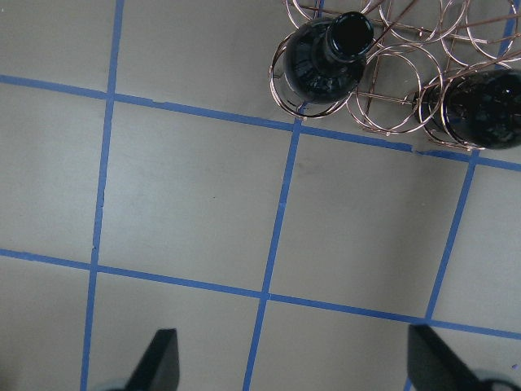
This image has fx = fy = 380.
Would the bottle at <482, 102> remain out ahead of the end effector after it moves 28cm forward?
no
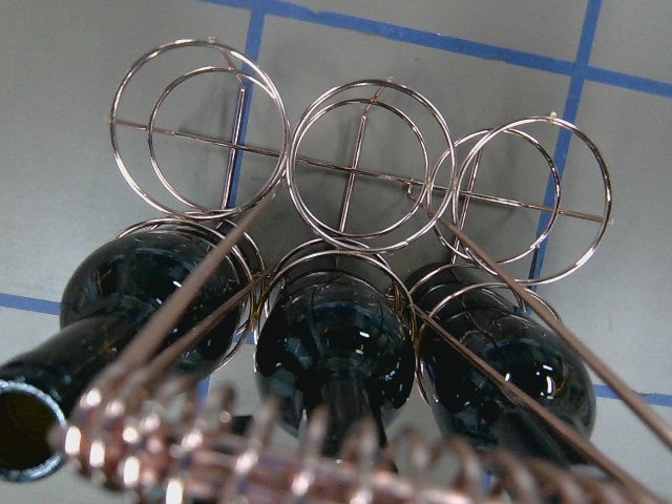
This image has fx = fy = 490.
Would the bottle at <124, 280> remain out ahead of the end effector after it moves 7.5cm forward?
no
